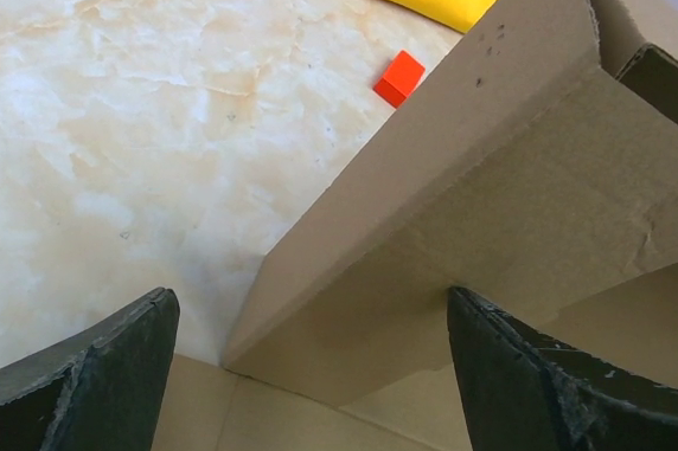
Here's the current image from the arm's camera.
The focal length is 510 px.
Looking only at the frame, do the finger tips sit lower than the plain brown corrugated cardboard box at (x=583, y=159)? yes
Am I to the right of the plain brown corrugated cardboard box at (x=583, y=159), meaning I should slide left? no
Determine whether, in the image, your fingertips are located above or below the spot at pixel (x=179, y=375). above
